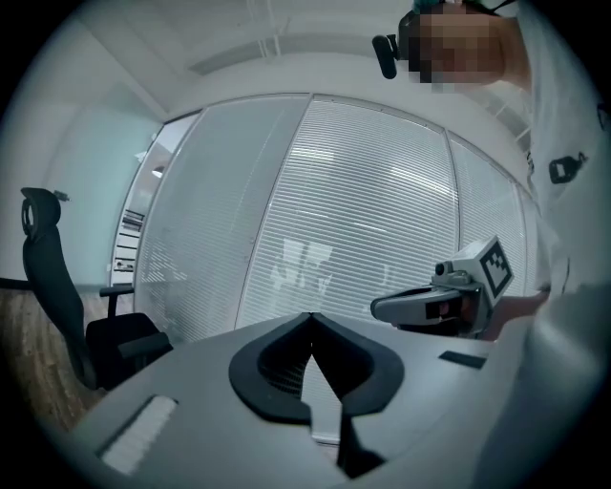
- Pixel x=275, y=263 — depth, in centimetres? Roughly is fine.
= 70
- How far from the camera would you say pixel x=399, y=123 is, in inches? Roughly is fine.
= 30
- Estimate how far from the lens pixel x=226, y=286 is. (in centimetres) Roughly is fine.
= 71
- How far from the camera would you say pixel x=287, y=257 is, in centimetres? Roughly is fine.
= 70
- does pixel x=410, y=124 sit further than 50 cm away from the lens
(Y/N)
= Y
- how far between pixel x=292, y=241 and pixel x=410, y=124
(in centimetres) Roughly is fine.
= 122
